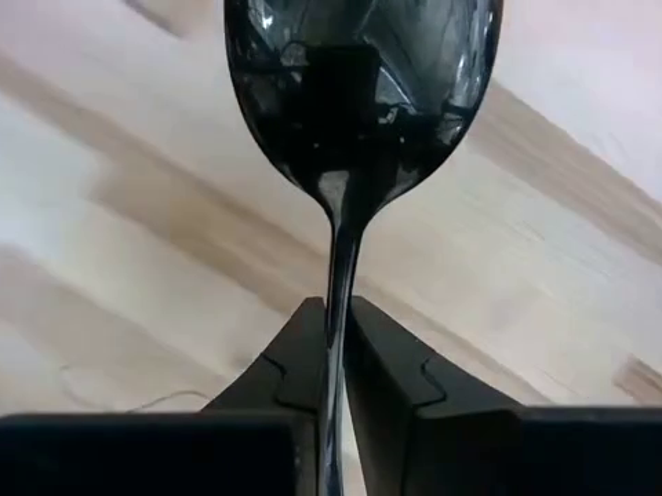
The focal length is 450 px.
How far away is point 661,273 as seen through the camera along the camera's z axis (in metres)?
0.157

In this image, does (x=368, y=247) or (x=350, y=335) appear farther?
(x=368, y=247)

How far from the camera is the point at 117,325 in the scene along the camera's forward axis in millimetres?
153

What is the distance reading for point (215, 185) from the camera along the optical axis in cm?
14.4

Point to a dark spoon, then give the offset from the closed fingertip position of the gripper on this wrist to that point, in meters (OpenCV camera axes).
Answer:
[359,69], offset (0.002, -0.051, -0.027)

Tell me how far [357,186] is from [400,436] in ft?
0.153

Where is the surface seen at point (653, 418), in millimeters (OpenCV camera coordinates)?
(26, 14, 38)

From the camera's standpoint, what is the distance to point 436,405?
0.062 meters

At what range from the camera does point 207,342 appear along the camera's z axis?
0.511 ft

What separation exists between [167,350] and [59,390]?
0.044 m

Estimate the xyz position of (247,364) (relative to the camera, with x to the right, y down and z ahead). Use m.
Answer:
(-0.030, 0.041, 0.158)

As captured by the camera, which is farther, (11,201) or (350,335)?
(11,201)

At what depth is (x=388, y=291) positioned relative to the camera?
15.4cm

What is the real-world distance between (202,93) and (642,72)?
13.5 cm

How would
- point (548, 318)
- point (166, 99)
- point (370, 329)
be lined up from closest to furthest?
point (370, 329) → point (166, 99) → point (548, 318)

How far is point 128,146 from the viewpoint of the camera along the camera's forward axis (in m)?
0.140

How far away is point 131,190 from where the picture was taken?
143mm

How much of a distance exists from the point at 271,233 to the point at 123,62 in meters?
0.071
